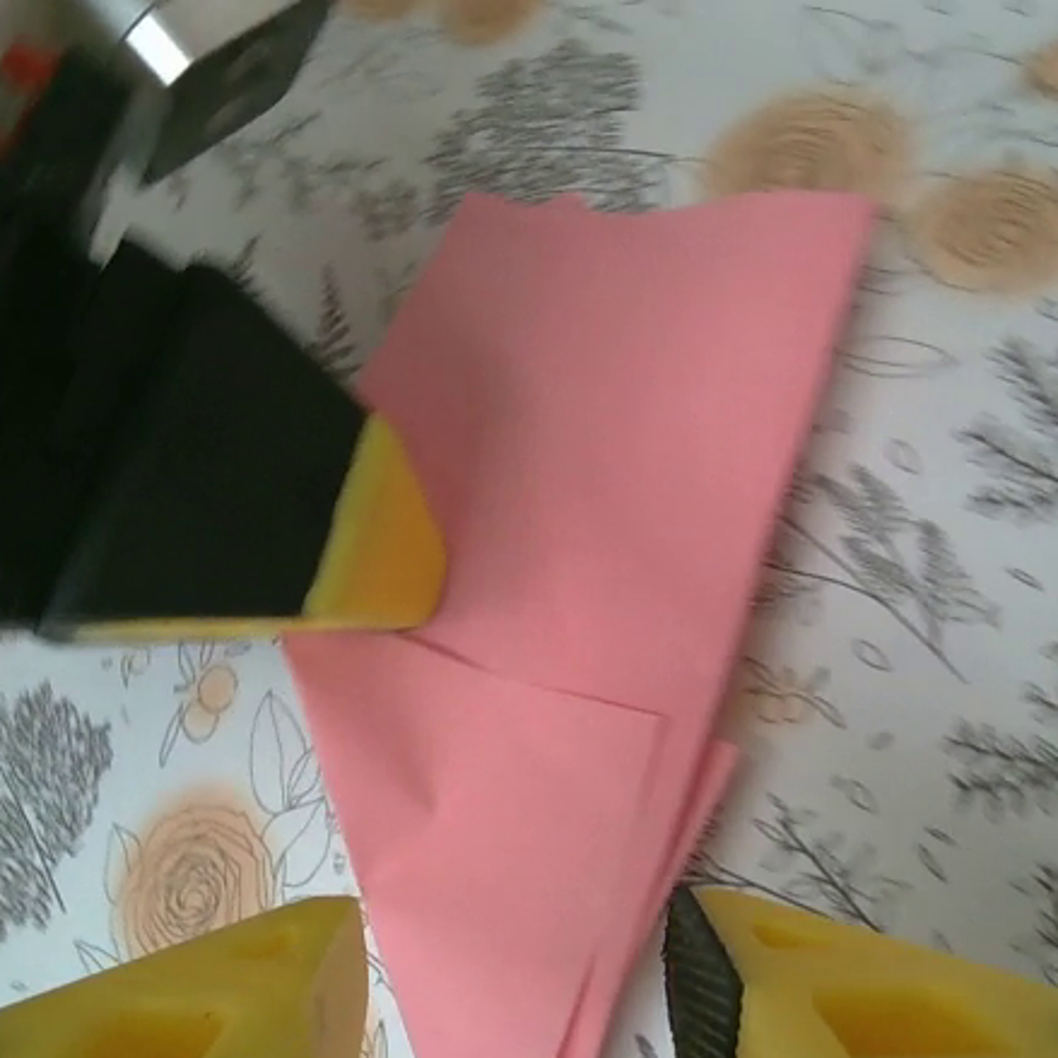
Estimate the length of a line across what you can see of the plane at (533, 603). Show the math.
Actual size ≈ 17.0 cm
Edges: (416, 1054), (635, 214)
Size in the image = √((635 − 416)² + (1054 − 214)²) = 868 px
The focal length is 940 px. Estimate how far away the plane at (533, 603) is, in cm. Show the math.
Depth = focal length × actual size ÷ size in the image = 940 × 17.0 ÷ 868 = 18.4 cm
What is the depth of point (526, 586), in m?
0.180
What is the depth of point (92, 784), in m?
0.212
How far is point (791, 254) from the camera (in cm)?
18.1
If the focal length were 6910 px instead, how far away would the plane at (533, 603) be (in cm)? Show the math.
Depth = focal length × actual size ÷ size in the image = 6910 × 17.0 ÷ 868 = 135.3 cm
